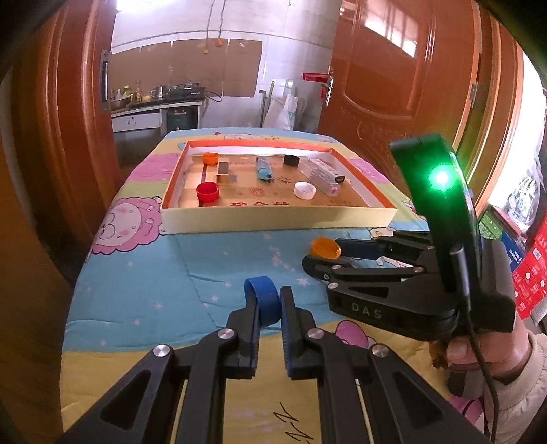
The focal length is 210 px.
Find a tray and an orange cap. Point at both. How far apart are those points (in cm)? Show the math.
Tray: at (274, 220), depth ~ 22.4 cm
Orange cap: at (325, 248), depth ~ 21.2 cm
Gap across the image ~ 6.0 cm
Depth gap = 22.4 - 21.2 = 1.2 cm
Total distance = sqrt(gap across the image**2 + depth gap**2) = sqrt(6.0**2 + 1.2**2) = 6.1 cm
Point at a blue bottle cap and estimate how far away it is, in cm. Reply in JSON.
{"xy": [263, 294], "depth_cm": 10.7}
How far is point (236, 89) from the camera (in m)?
1.71
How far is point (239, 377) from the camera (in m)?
0.07
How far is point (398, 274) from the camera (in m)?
0.11
